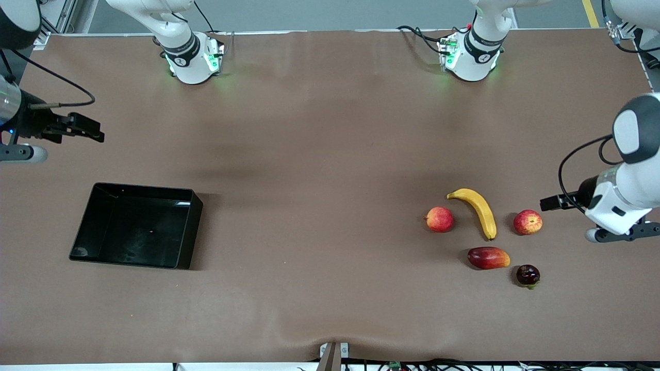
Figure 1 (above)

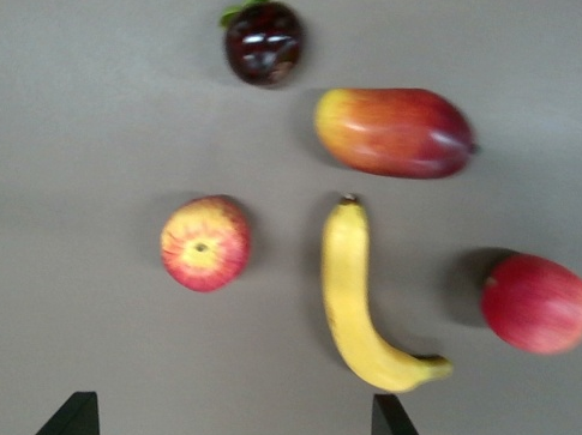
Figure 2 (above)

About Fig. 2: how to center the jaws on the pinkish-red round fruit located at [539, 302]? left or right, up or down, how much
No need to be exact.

Right by 22cm; up by 0cm.

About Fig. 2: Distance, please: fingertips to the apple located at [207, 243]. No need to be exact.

20cm.

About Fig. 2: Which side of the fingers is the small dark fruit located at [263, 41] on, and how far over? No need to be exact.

Right by 1cm.

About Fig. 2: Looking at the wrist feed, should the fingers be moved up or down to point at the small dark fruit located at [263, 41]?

Up.

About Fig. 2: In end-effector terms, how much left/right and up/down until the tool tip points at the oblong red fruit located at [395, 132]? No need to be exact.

Right by 10cm; up by 13cm.

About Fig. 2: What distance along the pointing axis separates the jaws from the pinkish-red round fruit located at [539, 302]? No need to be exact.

18cm.

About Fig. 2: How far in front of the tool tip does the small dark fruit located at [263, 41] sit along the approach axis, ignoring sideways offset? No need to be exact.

18cm.

